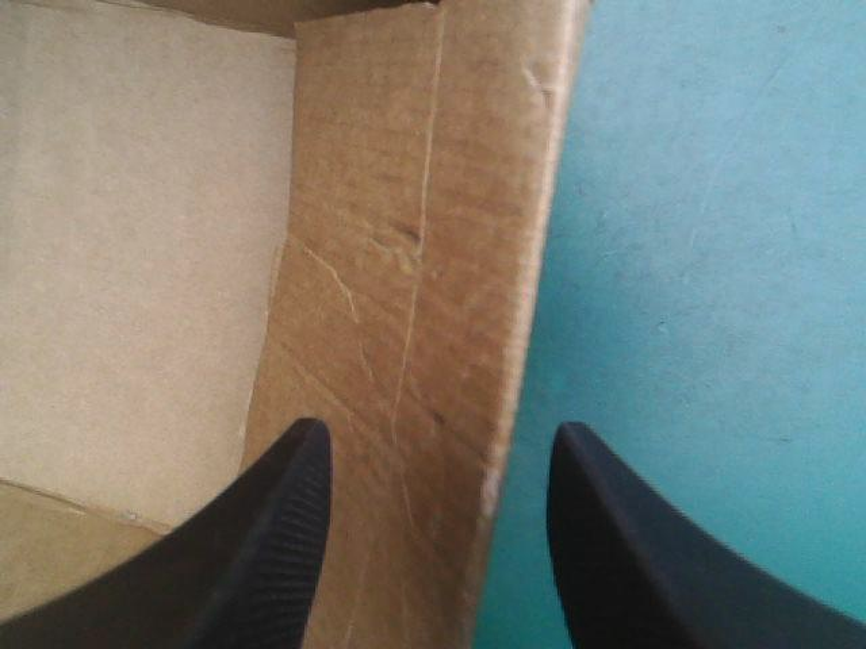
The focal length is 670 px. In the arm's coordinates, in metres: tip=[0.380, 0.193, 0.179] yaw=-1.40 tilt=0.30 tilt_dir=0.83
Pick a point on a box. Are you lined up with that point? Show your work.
Box: at (181, 321)
Going straight down, the gripper lands at: (439, 468)
Gap right in the picture ≈ -0.098 m
Gap up in the picture ≈ 0.010 m
Picture right, in the arm's axes = (cos(yaw), sin(yaw)) = (cos(-1.40), sin(-1.40)) = (0.170, -0.985)
Picture up, in the arm's axes = (-sin(yaw), cos(yaw)) = (0.985, 0.170)
Move = gap right · picture right + gap up · picture up = -0.098 · (0.170, -0.985) + 0.010 · (0.985, 0.170) = (-0.007, 0.098) m
New position = tip + move = (0.380, 0.193) + (-0.007, 0.098) = (0.373, 0.291) m
Distance to move = √((-0.007)² + 0.098²) = 0.098 m
Lined up (within 0.02 m)? 0.098 ≥ 0.02, so no
